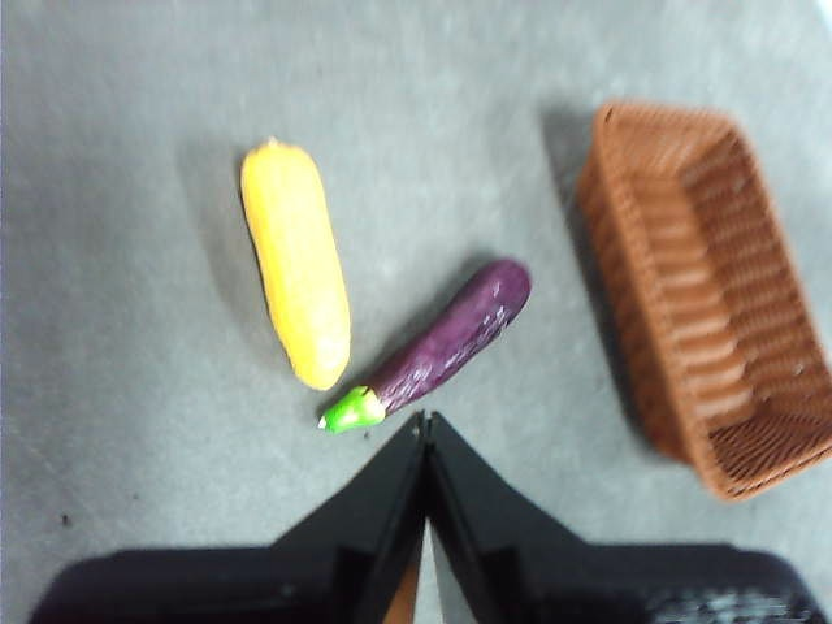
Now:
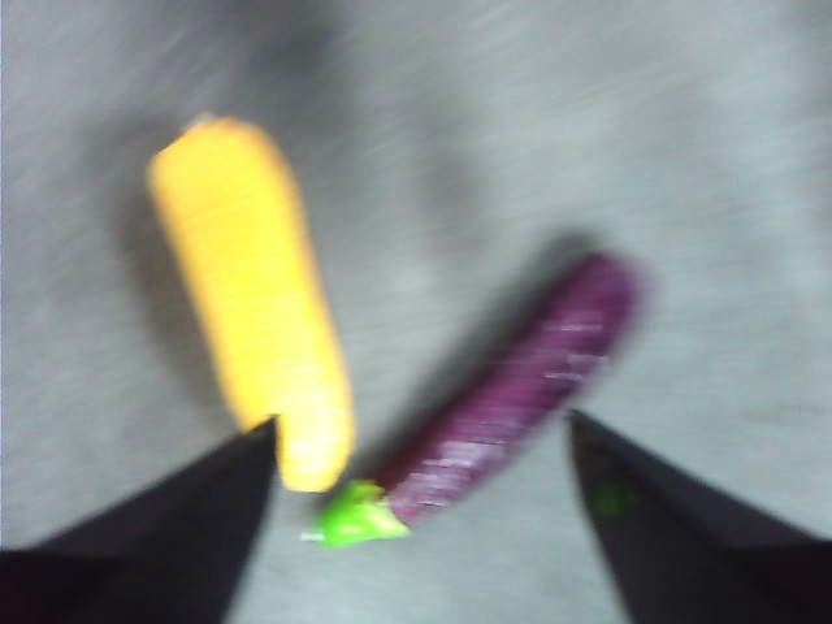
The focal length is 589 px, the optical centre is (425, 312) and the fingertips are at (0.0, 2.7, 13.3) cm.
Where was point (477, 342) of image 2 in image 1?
[424, 311]
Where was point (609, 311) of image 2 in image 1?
[513, 286]
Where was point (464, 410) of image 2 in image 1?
[427, 336]
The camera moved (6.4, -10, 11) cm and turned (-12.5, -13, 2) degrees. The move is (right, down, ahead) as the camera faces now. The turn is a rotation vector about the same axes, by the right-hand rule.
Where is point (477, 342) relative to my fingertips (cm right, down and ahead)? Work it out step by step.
Match in image 1: (424, 311)
Lens distortion: small
With the camera's turn undone = (424, 311) rotated by (12.5, 13, -2) degrees = (560, 176)
Shift in y = 176 - 342 = -166 px
Pixels from centre = 176 - 312 = -136 px
Depth = (focal length * move down - pixels from centre * move ahead) / shift = (589 * (-10) - (-136) * 11) / (-166) = (-5890 - (-1496)) / (-166) = -4394 / (-166) = 26.5 cm
Right of the camera = (x - centre x) * depth / focal length = (477 - 425) * 26.5 / 589 = 2.3 cm
Down from the camera = (y - centre y) * depth / focal length = (342 - 312) * 26.5 / 589 = 1.3 cm
From the fingertips = (right, down, depth) - fingertips = (2.3, 1.3, 26.5) - (0.0, 2.7, 13.3) = (2.3, -1.4, 13.2) cm
Between the fingers? no
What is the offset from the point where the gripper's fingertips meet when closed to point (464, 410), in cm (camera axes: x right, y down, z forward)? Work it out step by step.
Match in image 1: (427, 336)
Lens distortion: small
With the camera's turn undone = (427, 336) rotated by (12.5, 13, -2) degrees = (563, 202)
Shift in y = 202 - 410 = -208 px
Pixels from centre = 202 - 312 = -110 px
Depth = (focal length * move down - pixels from centre * move ahead) / shift = (589 * (-10) - (-110) * 11) / (-208) = (-5890 - (-1210)) / (-208) = -4680 / (-208) = 22.5 cm
Right of the camera = (x - centre x) * depth / focal length = (464 - 425) * 22.5 / 589 = 1.5 cm
Down from the camera = (y - centre y) * depth / focal length = (410 - 312) * 22.5 / 589 = 3.7 cm
From the fingertips = (right, down, depth) - fingertips = (1.5, 3.7, 22.5) - (0.0, 2.7, 13.3) = (1.5, 1.0, 9.2) cm
Between the fingers? no
